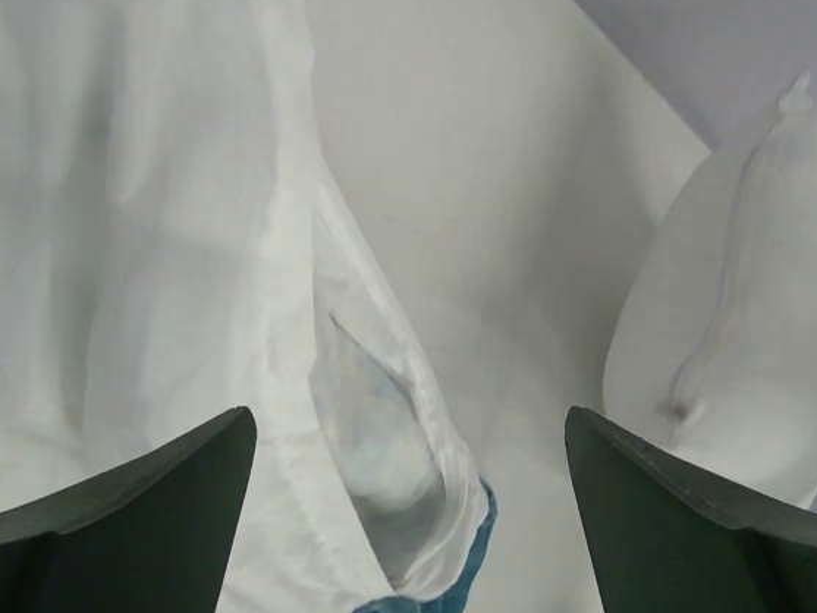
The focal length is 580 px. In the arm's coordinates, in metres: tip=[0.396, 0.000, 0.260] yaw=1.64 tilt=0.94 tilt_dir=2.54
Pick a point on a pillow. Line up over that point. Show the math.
Pillow: at (744, 357)
Spot straight below the gripper: (132, 313)
Error right in the image ≈ 0.345 m
Error up in the image ≈ -0.040 m
Image right, in the arm's axes = (cos(yaw), sin(yaw)) = (cos(1.64), sin(1.64)) = (-0.069, 0.998)
Image up, in the arm's axes = (-sin(yaw), cos(yaw)) = (-0.998, -0.069)
Move = error right · image right + error up · image up = 0.345 · (-0.069, 0.998) + (-0.040) · (-0.998, -0.069) = (0.016, 0.347) m
Goal = tip + move = (0.396, 0.000) + (0.016, 0.347) = (0.412, 0.347) m
Distance to move = √(0.016² + 0.347²) = 0.347 m
Lined up to begin with (within 0.02 m)? 0.347 ≥ 0.02, so no
